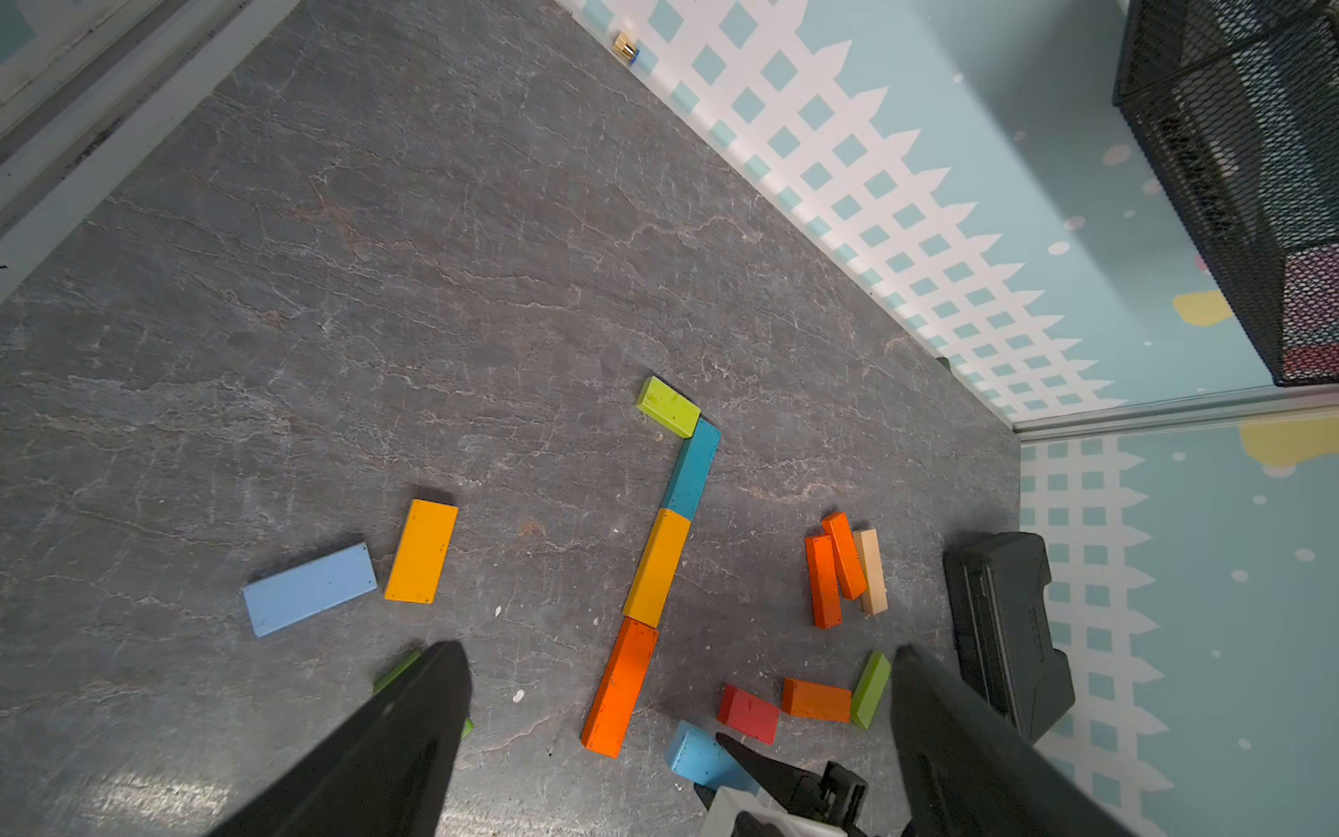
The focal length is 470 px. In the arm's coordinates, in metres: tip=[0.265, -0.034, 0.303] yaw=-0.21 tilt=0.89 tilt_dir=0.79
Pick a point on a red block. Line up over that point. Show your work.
Red block: pixel (750, 716)
Going straight down, the gripper lands at: (449, 571)
Offset right in the picture ≈ 0.263 m
Offset up in the picture ≈ -0.130 m
Picture right, in the arm's axes = (cos(yaw), sin(yaw)) = (cos(-0.21), sin(-0.21)) = (0.978, -0.208)
Picture up, in the arm's axes = (-sin(yaw), cos(yaw)) = (0.208, 0.978)
Move = offset right × picture right + offset up × picture up = 0.263 × (0.978, -0.208) + (-0.130) × (0.208, 0.978) = (0.230, -0.182) m
Goal = tip + move = (0.265, -0.034) + (0.230, -0.182) = (0.495, -0.216) m
Length of the move = √(0.230² + (-0.182)²) = 0.293 m
Lined up to begin with (within 0.02 m)? 0.293 ≥ 0.02, so no
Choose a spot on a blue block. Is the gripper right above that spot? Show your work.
Blue block: pixel (332, 579)
Going straight down, the gripper lands at: (449, 571)
Offset right in the picture ≈ -0.067 m
Offset up in the picture ≈ -0.001 m
Picture right, in the arm's axes = (cos(yaw), sin(yaw)) = (cos(-0.21), sin(-0.21)) = (0.978, -0.208)
Picture up, in the arm's axes = (-sin(yaw), cos(yaw)) = (0.208, 0.978)
Move = offset right × picture right + offset up × picture up = -0.067 × (0.978, -0.208) + (-0.001) × (0.208, 0.978) = (-0.066, 0.013) m
Goal = tip + move = (0.265, -0.034) + (-0.066, 0.013) = (0.199, -0.021) m
Length of the move = √((-0.066)² + 0.013²) = 0.067 m
Lined up (within 0.02 m)? 0.067 ≥ 0.02, so no
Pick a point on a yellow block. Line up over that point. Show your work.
Yellow block: pixel (425, 538)
Going straight down, the gripper lands at: (449, 571)
Offset right in the picture ≈ -0.019 m
Offset up in the picture ≈ 0.021 m
Picture right, in the arm's axes = (cos(yaw), sin(yaw)) = (cos(-0.21), sin(-0.21)) = (0.978, -0.208)
Picture up, in the arm's axes = (-sin(yaw), cos(yaw)) = (0.208, 0.978)
Move = offset right × picture right + offset up × picture up = -0.019 × (0.978, -0.208) + 0.021 × (0.208, 0.978) = (-0.014, 0.024) m
Goal = tip + move = (0.265, -0.034) + (-0.014, 0.024) = (0.251, -0.010) m
Length of the move = √((-0.014)² + 0.024²) = 0.028 m
Lined up to begin with (within 0.02 m)? 0.028 ≥ 0.02, so no
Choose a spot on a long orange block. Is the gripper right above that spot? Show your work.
Long orange block: pixel (630, 660)
Going straight down, the gripper lands at: (449, 571)
Offset right in the picture ≈ 0.138 m
Offset up in the picture ≈ -0.070 m
Picture right, in the arm's axes = (cos(yaw), sin(yaw)) = (cos(-0.21), sin(-0.21)) = (0.978, -0.208)
Picture up, in the arm's axes = (-sin(yaw), cos(yaw)) = (0.208, 0.978)
Move = offset right × picture right + offset up × picture up = 0.138 × (0.978, -0.208) + (-0.070) × (0.208, 0.978) = (0.120, -0.097) m
Goal = tip + move = (0.265, -0.034) + (0.120, -0.097) = (0.385, -0.131) m
Length of the move = √(0.120² + (-0.097)²) = 0.154 m
Lined up (within 0.02 m)? 0.154 ≥ 0.02, so no
